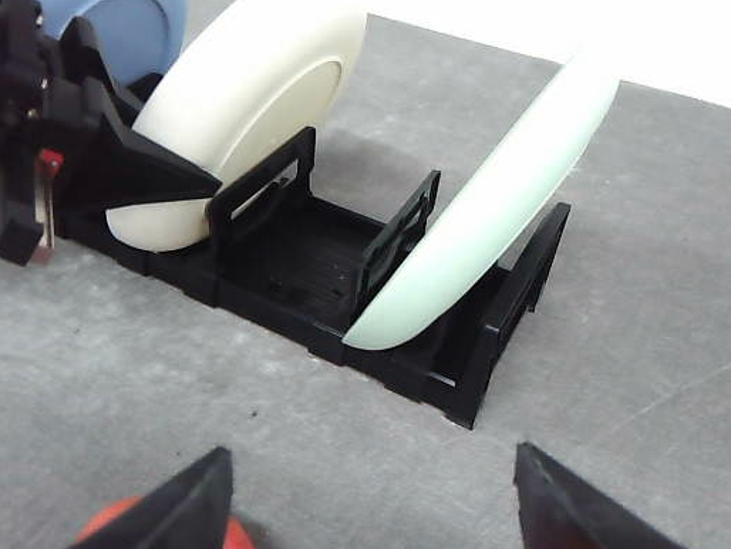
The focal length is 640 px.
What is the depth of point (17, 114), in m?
0.258
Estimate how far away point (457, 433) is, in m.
0.349
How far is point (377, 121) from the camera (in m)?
0.573
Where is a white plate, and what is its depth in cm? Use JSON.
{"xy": [514, 182], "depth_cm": 23.9}
